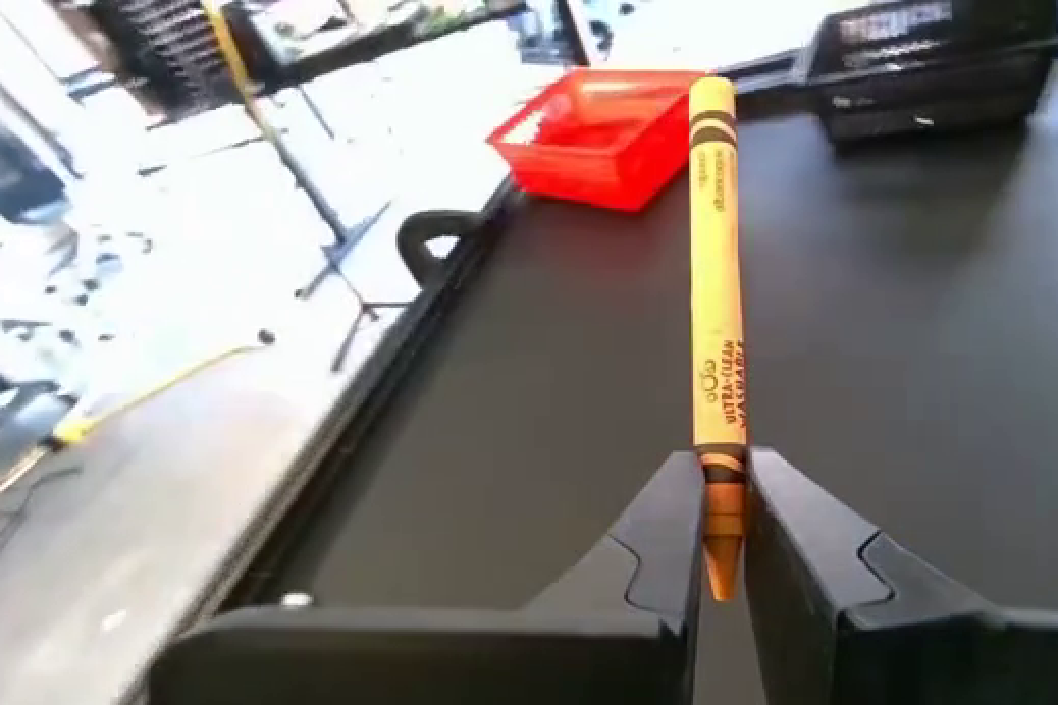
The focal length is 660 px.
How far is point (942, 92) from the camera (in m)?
0.396
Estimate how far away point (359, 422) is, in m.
0.386
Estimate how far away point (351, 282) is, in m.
2.501
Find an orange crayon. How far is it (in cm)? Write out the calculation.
Location: (712, 127)
Endpoints: (711, 78), (724, 599)
Size in pixels = √((724 − 711)² + (599 − 78)²) = 521 px
Actual size ≈ 9.2 cm
Distance from the camera = focal length × actual size ÷ size in pixels = 660 × 9.2 ÷ 521 = 11.7 cm
